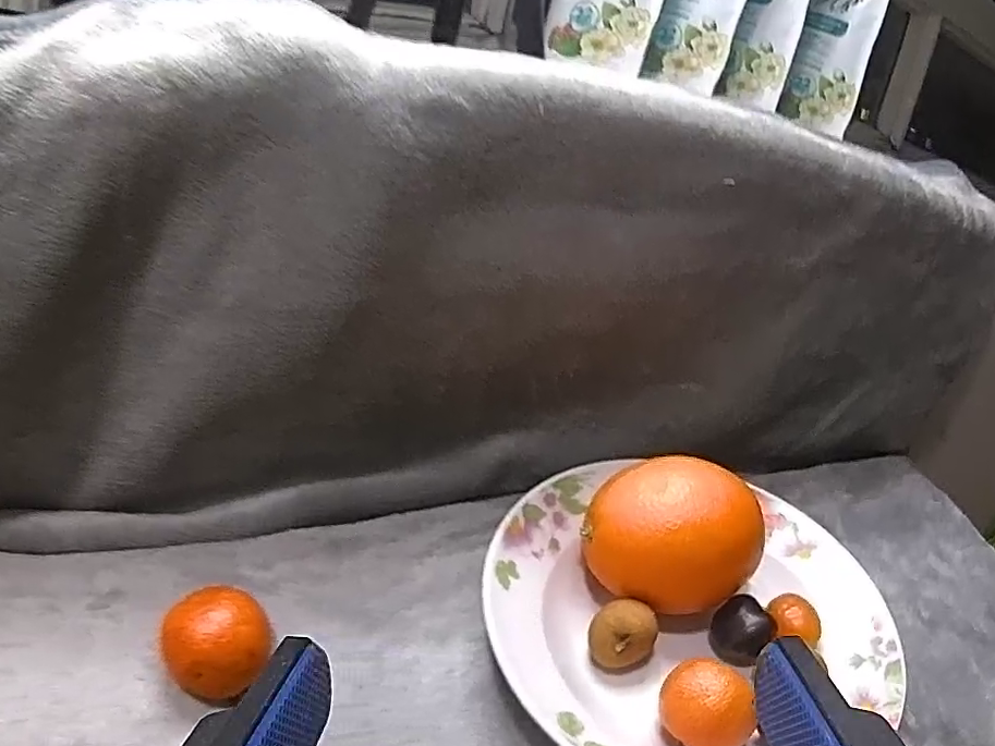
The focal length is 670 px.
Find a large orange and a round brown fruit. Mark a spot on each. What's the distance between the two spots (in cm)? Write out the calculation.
Large orange: at (674, 532), depth: about 24.5 cm
Round brown fruit: at (625, 630), depth: about 24.0 cm
Offset in the image plane: about 4.0 cm
Depth offset = 24.5 - 24.0 = 0.5 cm
Total distance = sqrt(offset in the image plane^2 + depth offset^2) = sqrt(4.0^2 + 0.5^2) = 4.0 cm
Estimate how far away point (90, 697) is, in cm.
18.8
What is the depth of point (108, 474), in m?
0.24
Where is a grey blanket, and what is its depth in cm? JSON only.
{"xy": [110, 271], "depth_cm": 19.0}
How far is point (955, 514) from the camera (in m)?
0.39
